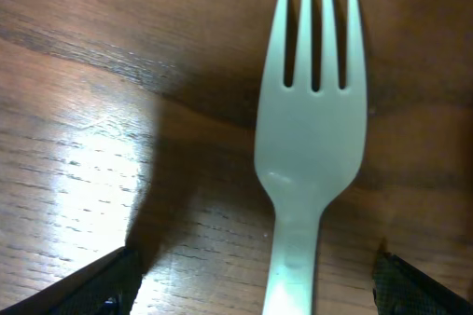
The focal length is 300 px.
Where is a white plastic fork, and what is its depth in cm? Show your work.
Location: (310, 130)
Endpoints: (255, 160), (358, 167)
Span in the image = √((358 − 255)² + (167 − 160)²) = 103 px
True span ≈ 2.8 cm
Depth = focal length × true span / span in the image = 300 × 2.8 / 103 = 8.2 cm
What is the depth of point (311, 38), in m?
0.072
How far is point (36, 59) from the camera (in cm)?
7.6
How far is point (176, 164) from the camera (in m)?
0.086
